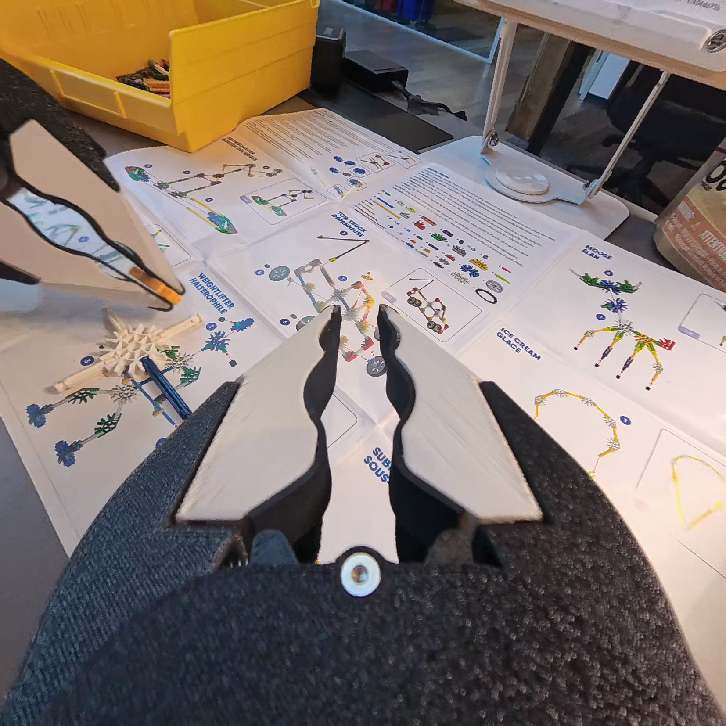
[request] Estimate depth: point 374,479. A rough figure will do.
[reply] approx. 19 centimeters
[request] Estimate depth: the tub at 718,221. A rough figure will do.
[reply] approx. 31 centimeters
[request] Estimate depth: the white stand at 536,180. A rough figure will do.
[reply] approx. 40 centimeters
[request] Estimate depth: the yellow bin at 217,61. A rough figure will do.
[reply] approx. 33 centimeters
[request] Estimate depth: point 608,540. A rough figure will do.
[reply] approx. 6 centimeters
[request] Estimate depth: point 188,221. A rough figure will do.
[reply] approx. 30 centimeters
